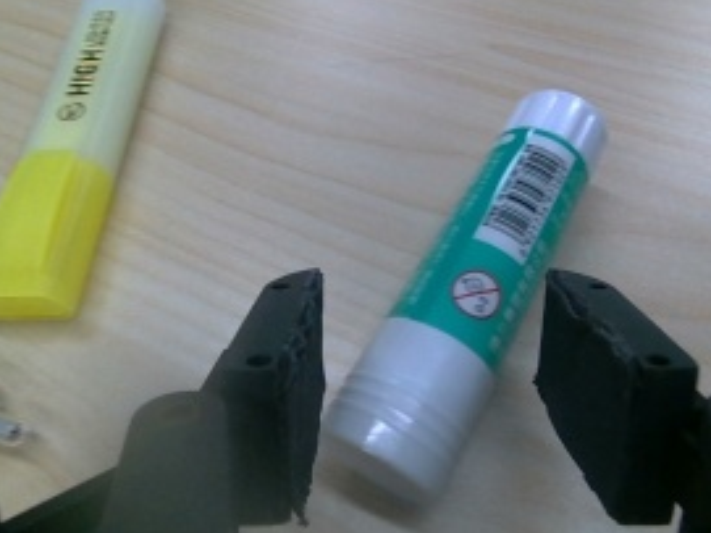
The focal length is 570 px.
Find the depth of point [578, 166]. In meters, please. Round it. 0.13 m.
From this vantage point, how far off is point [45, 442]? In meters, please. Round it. 0.13 m.
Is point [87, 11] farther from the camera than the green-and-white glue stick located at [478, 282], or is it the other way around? Point [87, 11].
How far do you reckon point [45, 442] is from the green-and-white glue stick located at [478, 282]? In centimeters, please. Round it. 10 cm.
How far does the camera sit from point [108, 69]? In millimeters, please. 168 mm.
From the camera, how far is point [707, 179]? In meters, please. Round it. 0.15 m.
